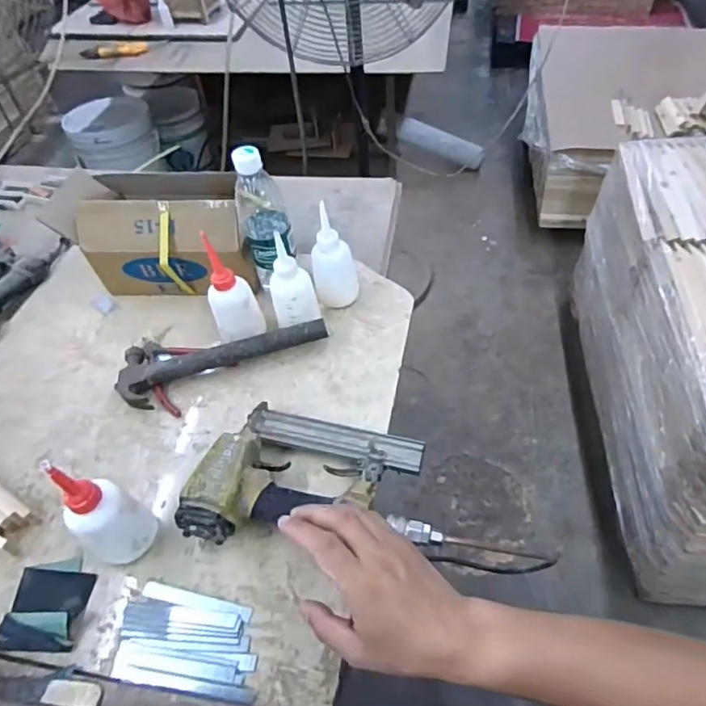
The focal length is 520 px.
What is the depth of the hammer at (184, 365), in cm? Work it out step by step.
Opposite edges: (122, 400), (321, 319)
Actual size across the line of sight: about 29.3 cm
Size in pixels = sqrt((321 - 122)^2 + (400 - 319)^2) = 215 px
Distance = focal length * actual size / size in pixels = 520 * 29.3 / 215 = 70.9 cm
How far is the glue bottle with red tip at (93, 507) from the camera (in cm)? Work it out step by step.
Opposite edges: (41, 464), (148, 551)
Actual size across the line of sight: about 13.5 cm
Size in pixels = sqrt((148 - 41)^2 + (551 - 464)^2) = 138 px
Distance = focal length * actual size / size in pixels = 520 * 13.5 / 138 = 50.9 cm
